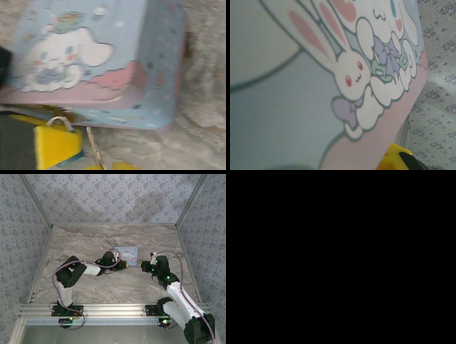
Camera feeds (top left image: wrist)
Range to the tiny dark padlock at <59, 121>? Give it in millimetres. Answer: about 222 millimetres
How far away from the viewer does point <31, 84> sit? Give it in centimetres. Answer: about 21.2 centimetres
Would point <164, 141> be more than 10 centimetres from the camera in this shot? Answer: yes
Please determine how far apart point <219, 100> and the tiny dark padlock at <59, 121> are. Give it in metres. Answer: about 0.141 metres
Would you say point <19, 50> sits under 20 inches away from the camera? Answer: yes
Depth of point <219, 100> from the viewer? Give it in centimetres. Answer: about 21.8 centimetres
